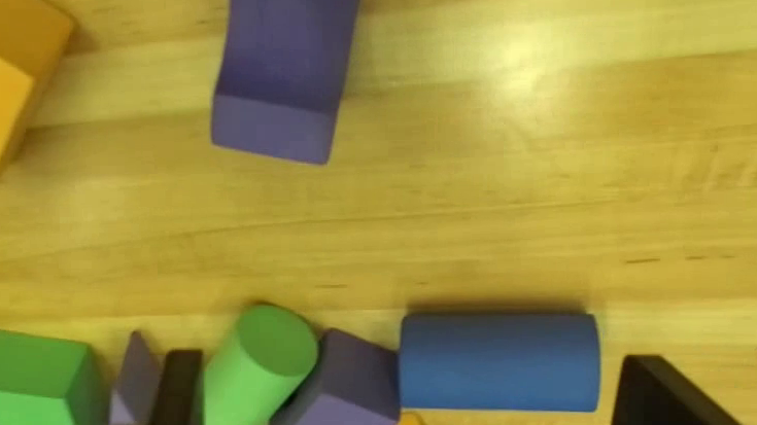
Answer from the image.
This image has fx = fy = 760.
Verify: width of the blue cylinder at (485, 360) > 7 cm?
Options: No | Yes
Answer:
No
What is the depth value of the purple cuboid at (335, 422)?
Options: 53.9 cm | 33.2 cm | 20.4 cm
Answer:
33.2 cm
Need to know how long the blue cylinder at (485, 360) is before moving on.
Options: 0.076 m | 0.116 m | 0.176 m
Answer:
0.076 m
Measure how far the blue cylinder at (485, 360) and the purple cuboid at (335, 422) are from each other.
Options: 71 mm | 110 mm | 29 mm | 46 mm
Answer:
71 mm
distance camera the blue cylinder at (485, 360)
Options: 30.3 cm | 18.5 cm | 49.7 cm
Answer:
30.3 cm
